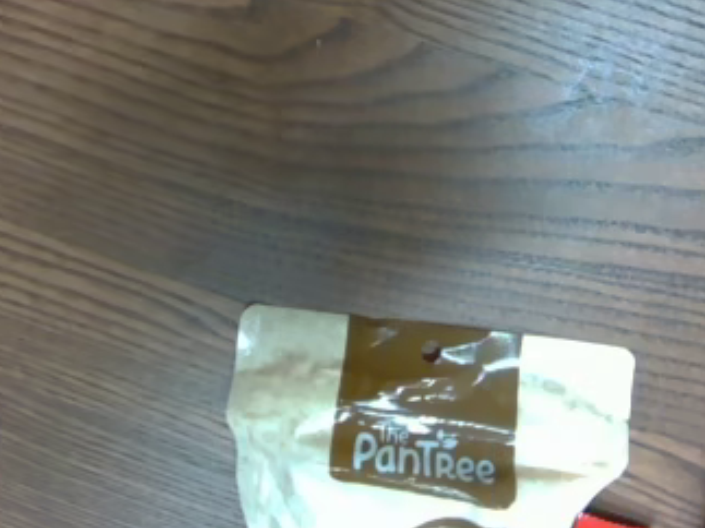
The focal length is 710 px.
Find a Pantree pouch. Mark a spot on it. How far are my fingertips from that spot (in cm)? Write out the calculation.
Where the fingertips would meet: at (348, 425), depth: about 9.5 cm
Pantree pouch: at (431, 435), depth: about 27.1 cm
Ahead = object depth - fingertip depth = 27.1 - 9.5 = 17.6 cm
Right of the fingertips: about 3.0 cm
Down from the fingertips: about 6.6 cm
Distance = sqrt(ahead^2 + right^2 + down^2) = sqrt(17.6^2 + 3.0^2 + 6.6^2) = 19.0 cm
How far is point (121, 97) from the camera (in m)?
0.280
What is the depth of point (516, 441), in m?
0.271
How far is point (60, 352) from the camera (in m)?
0.304
